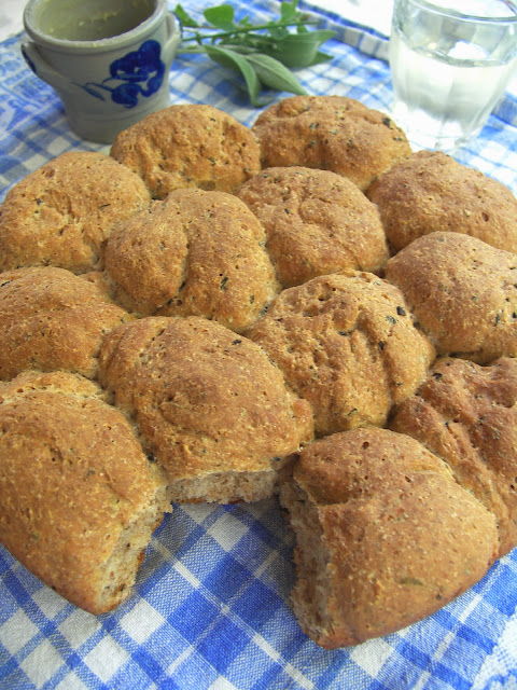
Find the distance between the green herb leaf at (301, 47) and the herb stem at (237, 30). -> 37 millimetres.
Give me the width of the green herb leaf at (301, 47), please. -> 20 millimetres.
Of the round bread roll at (379, 536) and the herb stem, which lies nearer to the camera? -> The round bread roll.
How wide is the round bread roll at (379, 536), for grasping purposes? -> 70 millimetres.
